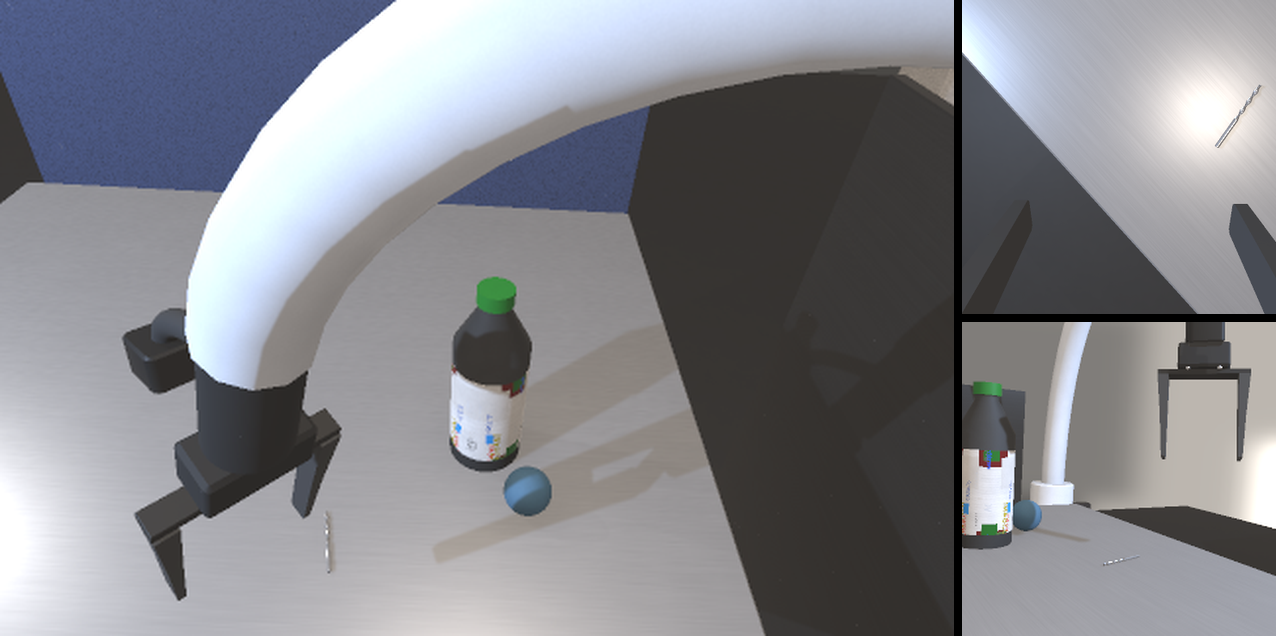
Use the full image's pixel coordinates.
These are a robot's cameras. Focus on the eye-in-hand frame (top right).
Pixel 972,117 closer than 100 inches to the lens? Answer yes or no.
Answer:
yes
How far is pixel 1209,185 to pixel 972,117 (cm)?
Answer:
about 118.5 centimeters
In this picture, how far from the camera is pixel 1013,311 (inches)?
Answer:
about 51.7 inches
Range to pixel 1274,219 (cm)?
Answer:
about 22.0 centimeters
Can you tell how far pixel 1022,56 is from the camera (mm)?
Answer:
about 215 millimeters
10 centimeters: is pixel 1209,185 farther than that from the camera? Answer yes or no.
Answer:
yes
